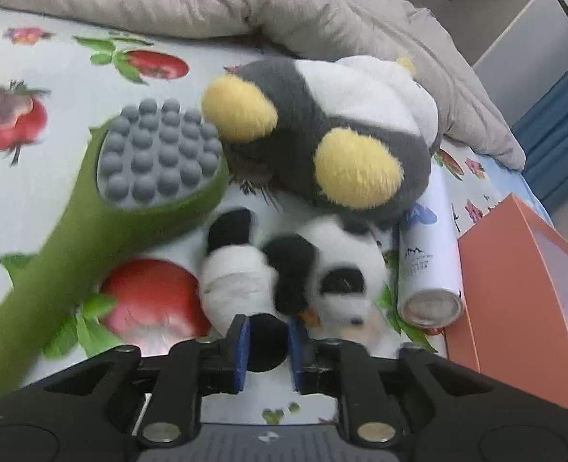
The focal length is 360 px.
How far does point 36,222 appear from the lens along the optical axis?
0.187 m

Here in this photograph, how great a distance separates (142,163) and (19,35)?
0.809 feet

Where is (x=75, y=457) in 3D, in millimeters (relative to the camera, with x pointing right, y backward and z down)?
(-35, -46, 39)

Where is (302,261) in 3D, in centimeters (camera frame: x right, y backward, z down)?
(0.9, -17.8, 1.5)

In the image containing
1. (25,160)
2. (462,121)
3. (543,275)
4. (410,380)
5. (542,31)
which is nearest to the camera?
(410,380)

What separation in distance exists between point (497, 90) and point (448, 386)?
2.248 meters

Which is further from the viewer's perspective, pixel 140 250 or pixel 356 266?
pixel 140 250

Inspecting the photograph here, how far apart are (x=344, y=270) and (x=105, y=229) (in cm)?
12.8

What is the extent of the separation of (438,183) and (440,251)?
11.0 cm

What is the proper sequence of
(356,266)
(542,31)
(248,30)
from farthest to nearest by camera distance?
(542,31), (248,30), (356,266)

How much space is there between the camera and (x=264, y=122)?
0.243m

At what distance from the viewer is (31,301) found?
0.470ft

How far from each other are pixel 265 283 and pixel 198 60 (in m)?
0.300

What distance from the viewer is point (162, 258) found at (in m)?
0.221

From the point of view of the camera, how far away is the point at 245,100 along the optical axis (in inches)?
9.40

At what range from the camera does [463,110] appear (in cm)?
63.4

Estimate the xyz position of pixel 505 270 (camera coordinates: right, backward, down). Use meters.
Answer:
(0.197, -0.279, 0.034)

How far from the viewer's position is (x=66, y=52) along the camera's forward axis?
0.270m

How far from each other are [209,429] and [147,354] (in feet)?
0.458

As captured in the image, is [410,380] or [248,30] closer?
[410,380]

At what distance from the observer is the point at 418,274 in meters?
0.285

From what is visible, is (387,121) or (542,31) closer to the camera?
(387,121)

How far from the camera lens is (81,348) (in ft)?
0.538
